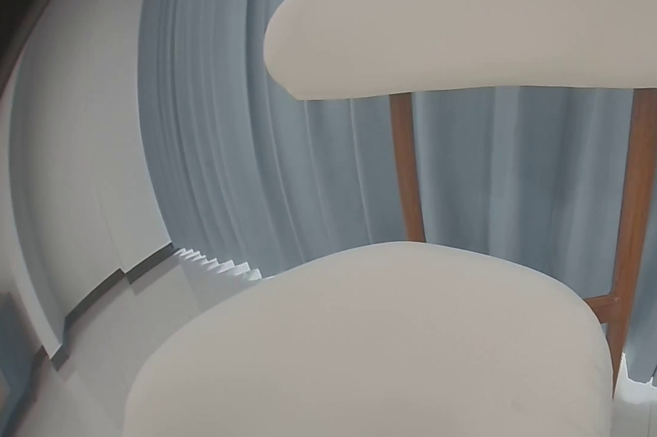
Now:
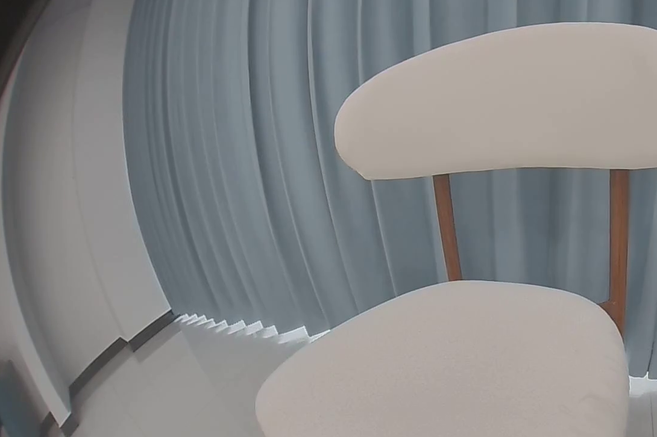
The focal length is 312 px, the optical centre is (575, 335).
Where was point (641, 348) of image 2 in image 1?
[649, 349]
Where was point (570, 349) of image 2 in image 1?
[506, 392]
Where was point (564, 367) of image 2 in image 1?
[480, 435]
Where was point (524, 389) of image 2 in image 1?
out of view
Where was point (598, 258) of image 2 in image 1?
[611, 231]
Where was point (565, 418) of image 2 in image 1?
out of view
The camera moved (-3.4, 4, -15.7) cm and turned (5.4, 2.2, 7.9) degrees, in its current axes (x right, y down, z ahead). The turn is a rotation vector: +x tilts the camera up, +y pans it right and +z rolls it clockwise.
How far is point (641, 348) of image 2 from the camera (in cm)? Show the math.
Match in image 1: (649, 349)
Lens distortion: small
Corrected for the turn = (649, 349) rotated by (-5.4, -2.2, -7.9) degrees = (640, 369)
Parallax in y = 369 - 348 = 21 px
Pixels from centre = 369 - 335 = 34 px
Depth = (focal length * move down - pixels from centre * move ahead) / parallax = (312 * 4 - 34 * (-15.7)) / 21 = (1248 - (-533.8)) / 21 = 1781.8 / 21 = 84.8 cm
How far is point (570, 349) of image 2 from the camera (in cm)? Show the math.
Match in image 1: (506, 392)
Lens distortion: small
Corrected for the turn = (506, 392) rotated by (-5.4, -2.2, -7.9) degrees = (502, 434)
Parallax in y = 434 - 349 = 85 px
Pixels from centre = 434 - 335 = 99 px
Depth = (focal length * move down - pixels from centre * move ahead) / parallax = (312 * 4 - 99 * (-15.7)) / 85 = (1248 - (-1554.3)) / 85 = 2802.3 / 85 = 33.0 cm
